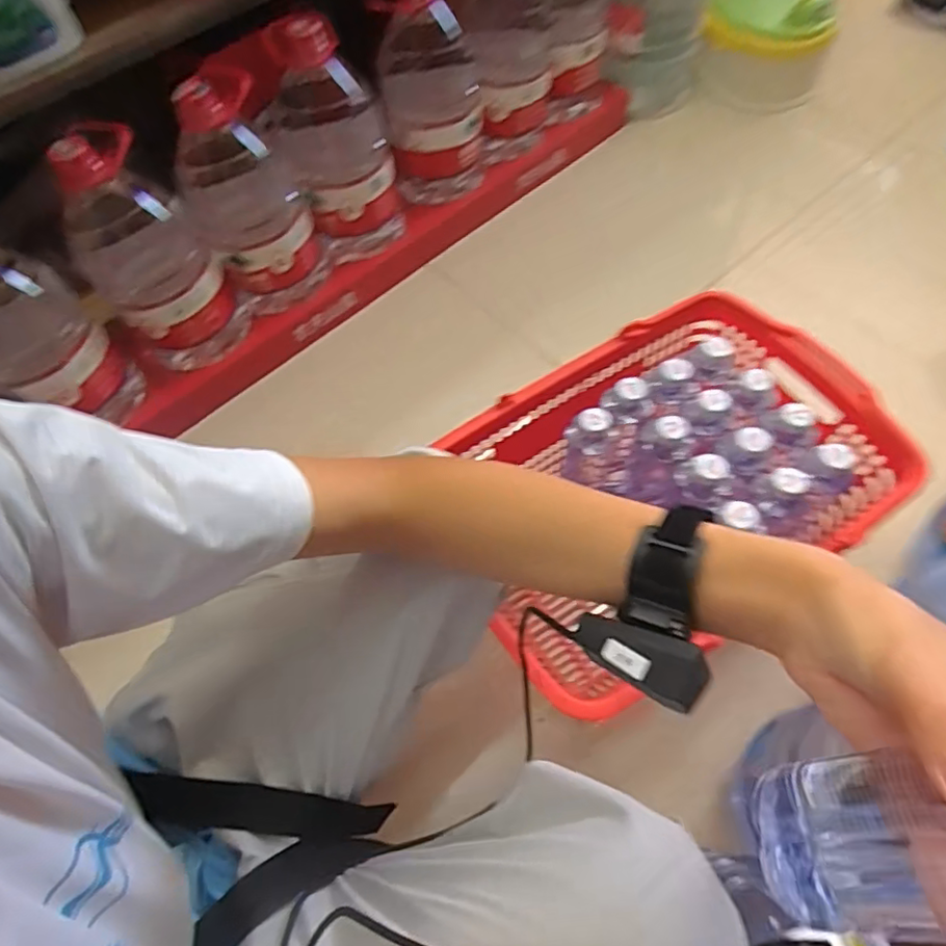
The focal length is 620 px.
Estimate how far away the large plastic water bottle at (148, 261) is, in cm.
88.7
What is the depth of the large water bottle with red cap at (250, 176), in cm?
93.8
